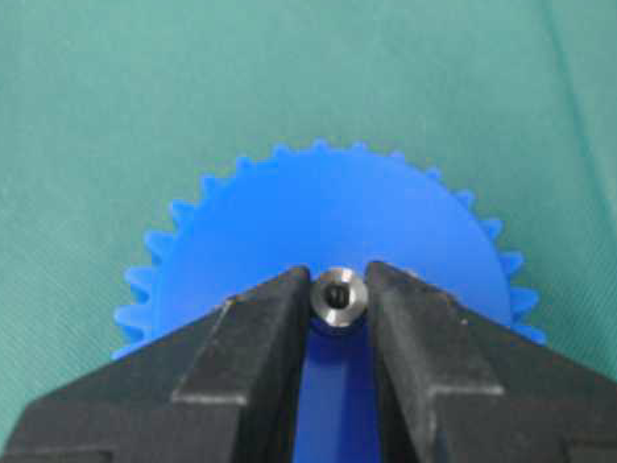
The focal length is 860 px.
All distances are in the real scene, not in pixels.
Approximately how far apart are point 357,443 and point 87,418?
8.0cm

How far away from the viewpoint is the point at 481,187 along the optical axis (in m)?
0.204

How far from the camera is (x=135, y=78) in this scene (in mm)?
213

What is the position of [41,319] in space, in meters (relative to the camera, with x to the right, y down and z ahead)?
(-0.059, 0.020, 0.191)

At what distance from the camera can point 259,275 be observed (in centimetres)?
17.6

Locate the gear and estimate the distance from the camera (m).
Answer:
(328,216), 0.172 m

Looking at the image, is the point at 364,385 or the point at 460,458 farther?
the point at 364,385

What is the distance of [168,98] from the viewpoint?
21.1 centimetres

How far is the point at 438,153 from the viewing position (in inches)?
8.16

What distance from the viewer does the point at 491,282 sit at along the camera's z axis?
6.69 inches

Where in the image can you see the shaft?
(342, 296)

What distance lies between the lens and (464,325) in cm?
11.0

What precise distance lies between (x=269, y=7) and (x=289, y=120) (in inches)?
1.31

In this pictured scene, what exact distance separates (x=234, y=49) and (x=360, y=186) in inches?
2.54

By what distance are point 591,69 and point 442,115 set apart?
1.62 inches

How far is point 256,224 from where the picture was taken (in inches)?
6.66

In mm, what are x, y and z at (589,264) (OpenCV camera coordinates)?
(66, 8, 199)

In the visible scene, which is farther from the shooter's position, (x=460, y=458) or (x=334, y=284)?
(x=334, y=284)
